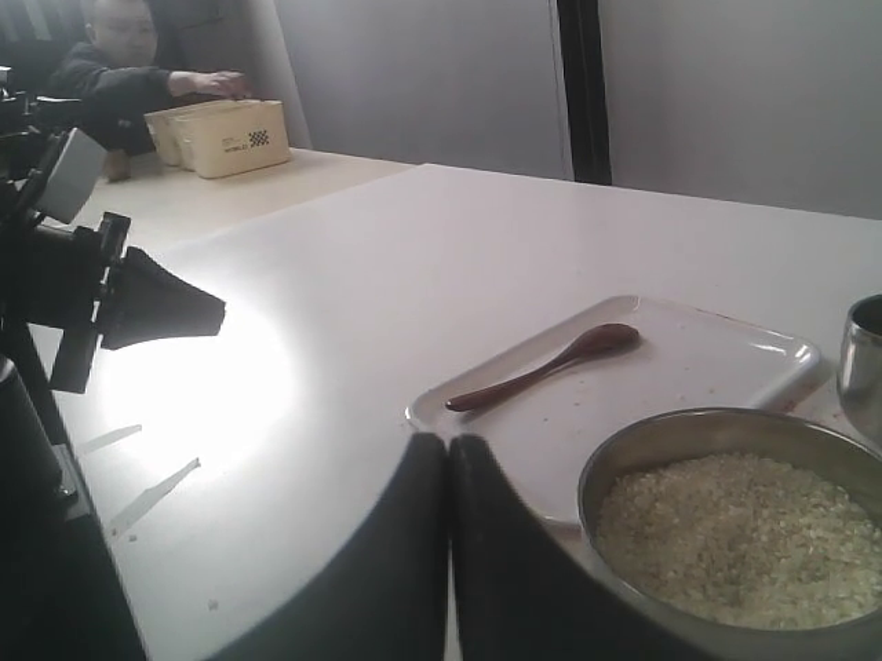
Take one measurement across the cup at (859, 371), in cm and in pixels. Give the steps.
True size ≈ 7.7 cm
Endpoints: (859, 302), (859, 430)
Size in the image = 430 - 302 = 128 px
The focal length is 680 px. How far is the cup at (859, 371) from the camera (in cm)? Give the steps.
Distance from the camera = focal length × true size / size in the image = 680 × 7.7 / 128 = 40.9 cm
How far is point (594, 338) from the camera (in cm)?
56.7
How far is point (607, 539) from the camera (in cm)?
31.9
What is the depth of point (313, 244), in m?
1.010
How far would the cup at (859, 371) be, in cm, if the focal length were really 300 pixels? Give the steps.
Distance from the camera = focal length × true size / size in the image = 300 × 7.7 / 128 = 18.0 cm
